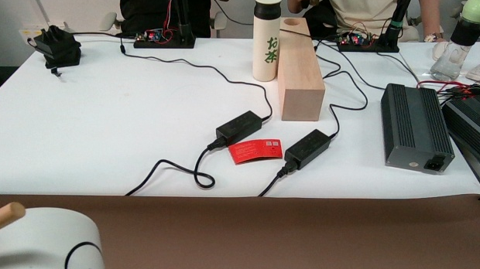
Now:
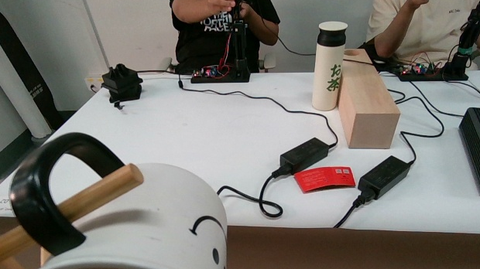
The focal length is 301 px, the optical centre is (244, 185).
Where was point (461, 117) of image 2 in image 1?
[383, 90]
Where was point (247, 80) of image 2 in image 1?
[192, 46]
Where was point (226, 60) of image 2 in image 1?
[169, 24]
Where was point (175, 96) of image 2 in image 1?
[117, 62]
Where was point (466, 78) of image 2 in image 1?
[397, 50]
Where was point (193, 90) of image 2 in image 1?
[135, 56]
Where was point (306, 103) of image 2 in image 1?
[247, 73]
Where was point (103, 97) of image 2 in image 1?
[38, 62]
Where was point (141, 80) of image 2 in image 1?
[79, 44]
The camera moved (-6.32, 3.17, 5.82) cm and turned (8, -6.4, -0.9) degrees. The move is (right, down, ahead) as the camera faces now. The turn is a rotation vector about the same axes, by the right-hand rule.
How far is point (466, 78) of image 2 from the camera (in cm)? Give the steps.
Match in image 1: (397, 50)
Lens distortion: small
With the camera's turn undone = (397, 50) rotated by (-8, 6.4, 0.9) degrees = (434, 94)
Disparity in x = 434 - 466 = -32 px
Pixels from centre = 434 - 244 = 190 px
Depth = (focal length * move right - pixels from centre * move ahead) / disparity = (301 * (-6.32) - 190 * 5.82) / (-32) = (-1902.32 - 1105.8) / (-32) = -3008.12 / (-32) = 94.0 cm
